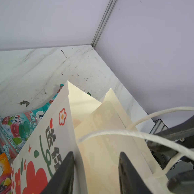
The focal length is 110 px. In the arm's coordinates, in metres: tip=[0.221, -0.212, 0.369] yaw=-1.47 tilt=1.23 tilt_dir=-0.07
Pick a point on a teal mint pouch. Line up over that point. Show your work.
Teal mint pouch: at (17, 132)
Where the gripper would land: (45, 190)
Gap right in the picture ≈ -0.120 m
Gap up in the picture ≈ 0.126 m
Picture right, in the arm's axes = (cos(yaw), sin(yaw)) = (cos(-1.47), sin(-1.47)) = (0.101, -0.995)
Picture up, in the arm's axes = (-sin(yaw), cos(yaw)) = (0.995, 0.101)
Move = gap right · picture right + gap up · picture up = -0.120 · (0.101, -0.995) + 0.126 · (0.995, 0.101) = (0.113, 0.132) m
New position = tip + move = (0.221, -0.212) + (0.113, 0.132) = (0.334, -0.080) m
Distance to move = √(0.113² + 0.132²) = 0.174 m
Lined up before the move (within 0.02 m)? 0.174 ≥ 0.02, so no
